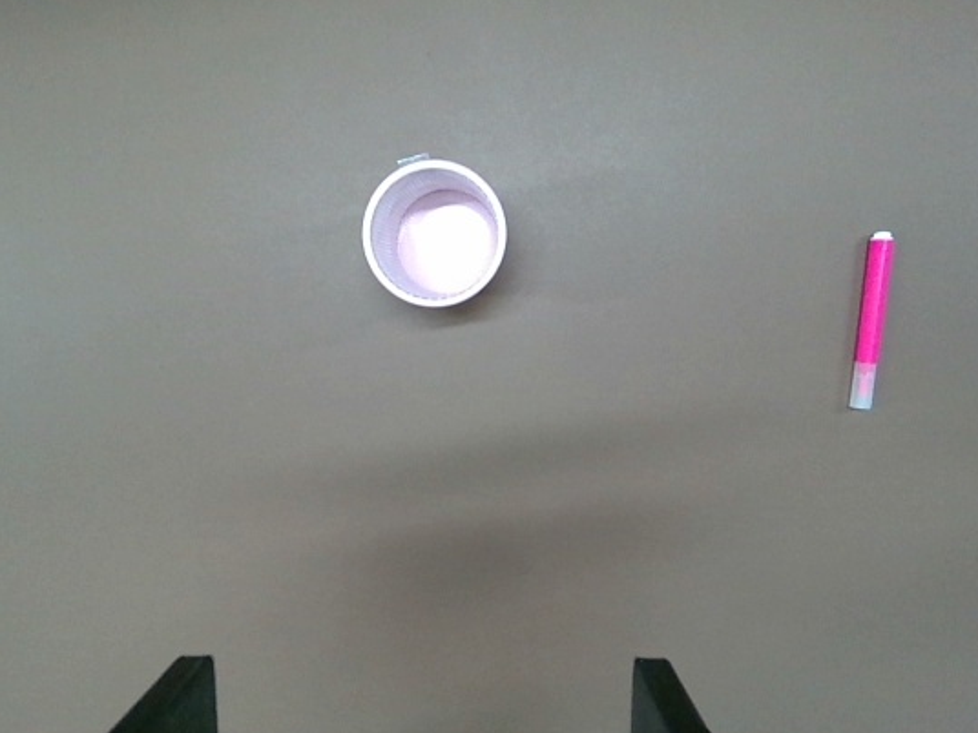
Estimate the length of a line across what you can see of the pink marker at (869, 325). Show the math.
True span: about 13.0 cm
Edge pixels: (860, 408), (881, 233)
Apparent span = sqrt((881 - 860)^2 + (408 - 233)^2) = 176 px
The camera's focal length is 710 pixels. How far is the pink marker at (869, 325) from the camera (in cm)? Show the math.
Depth = focal length * true span / apparent span = 710 * 13.0 / 176 = 52.4 cm
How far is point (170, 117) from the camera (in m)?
0.516
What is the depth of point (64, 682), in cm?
60.9
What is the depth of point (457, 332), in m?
0.538
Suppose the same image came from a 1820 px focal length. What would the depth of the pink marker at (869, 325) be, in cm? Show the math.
Depth = focal length * true span / apparent span = 1820 * 13.0 / 176 = 134.4 cm
